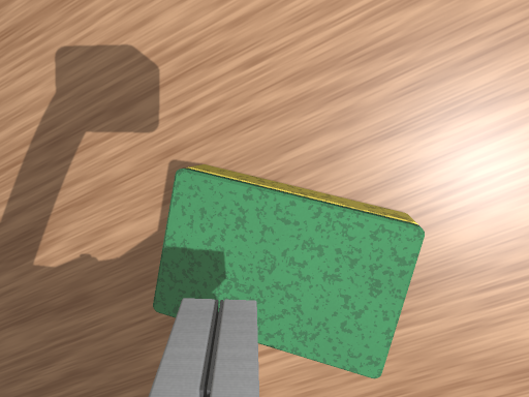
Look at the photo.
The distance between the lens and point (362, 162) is 160 mm.
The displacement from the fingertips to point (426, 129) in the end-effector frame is 79 mm right, 34 mm up and 69 mm forward.
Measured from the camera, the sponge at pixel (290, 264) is 143 mm away.
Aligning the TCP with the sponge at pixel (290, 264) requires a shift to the right.
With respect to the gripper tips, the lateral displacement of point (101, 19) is 62 mm left.
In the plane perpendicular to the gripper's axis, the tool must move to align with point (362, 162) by 54 mm right and 20 mm up.
